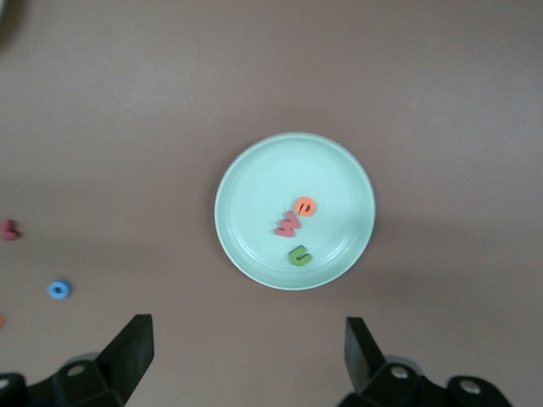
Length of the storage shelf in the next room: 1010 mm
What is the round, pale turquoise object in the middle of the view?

It is a plate.

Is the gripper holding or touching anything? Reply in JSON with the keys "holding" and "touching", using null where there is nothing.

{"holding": null, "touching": null}

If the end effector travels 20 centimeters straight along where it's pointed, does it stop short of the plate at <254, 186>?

Yes.

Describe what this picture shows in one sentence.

Seen from above, a light turquoise plate with three small colourful letter-like pieces on it sits on a plain greyish-brown surface, with a few more small pieces off to the left and black gripper fingers at the bottom.

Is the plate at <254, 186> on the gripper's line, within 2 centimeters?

No.

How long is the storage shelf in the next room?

1010 mm

